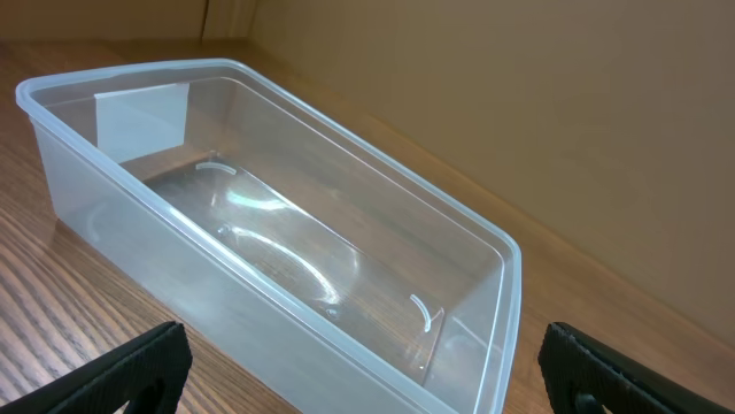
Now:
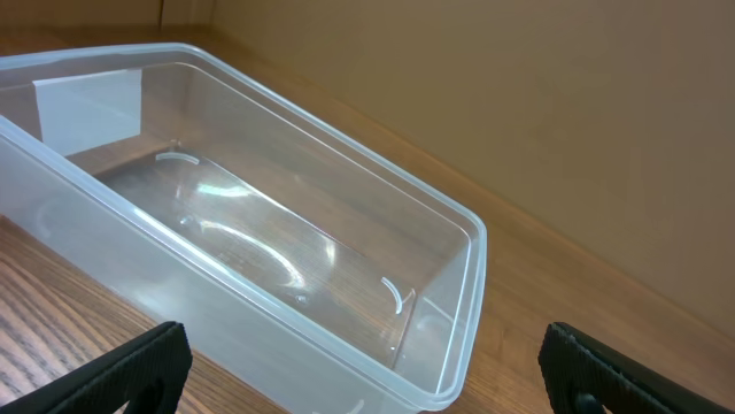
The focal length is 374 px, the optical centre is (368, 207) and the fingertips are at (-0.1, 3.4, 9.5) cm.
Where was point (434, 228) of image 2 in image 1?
[466, 247]
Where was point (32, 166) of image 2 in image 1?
[90, 172]
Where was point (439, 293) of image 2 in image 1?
[469, 314]
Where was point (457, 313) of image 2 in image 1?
[492, 336]
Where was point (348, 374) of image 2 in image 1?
[385, 393]
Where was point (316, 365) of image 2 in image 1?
[352, 381]
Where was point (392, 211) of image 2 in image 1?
[423, 228]
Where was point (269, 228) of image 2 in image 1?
[301, 240]
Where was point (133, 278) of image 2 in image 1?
[175, 285]
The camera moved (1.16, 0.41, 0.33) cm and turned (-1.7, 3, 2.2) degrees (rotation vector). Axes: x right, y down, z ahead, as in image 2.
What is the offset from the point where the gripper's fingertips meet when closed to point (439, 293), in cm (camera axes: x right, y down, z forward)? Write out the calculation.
Match in image 1: (469, 314)
Lens distortion: small, but the point shifts too little to triangulate reliably
Depth ≈ 30.9 cm
Right of the camera = (x - centre x) * depth / focal length = (439 - 368) * 30.9 / 374 = 5.9 cm
Down from the camera = (y - centre y) * depth / focal length = (293 - 207) * 30.9 / 374 = 7.1 cm
Offset = (right, down, depth) - fingertips = (5.9, 7.1, 30.9) - (-0.1, 3.4, 9.5) = (6.0, 3.7, 21.4) cm
Between the fingers? no
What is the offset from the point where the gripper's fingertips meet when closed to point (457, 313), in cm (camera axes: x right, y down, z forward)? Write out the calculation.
Match in image 1: (492, 336)
Lens distortion: small
With the camera's turn undone = (492, 336) rotated by (1.7, -3, -2.2) degrees = (474, 317)
Disparity in x = 474 - 457 = 17 px
Pixels from centre = 474 - 368 = 106 px
Depth = (focal length * move right - pixels from centre * move ahead) / disparity = (374 * 1.16 - 106 * 0.33) / 17 = (433.84 - 34.98) / 17 = 398.86 / 17 = 23.5 cm
Right of the camera = (x - centre x) * depth / focal length = (457 - 368) * 23.5 / 374 = 5.6 cm
Down from the camera = (y - centre y) * depth / focal length = (313 - 207) * 23.5 / 374 = 6.7 cm
Offset = (right, down, depth) - fingertips = (5.6, 6.7, 23.5) - (-0.1, 3.4, 9.5) = (5.7, 3.3, 14.0) cm
Between the fingers? no
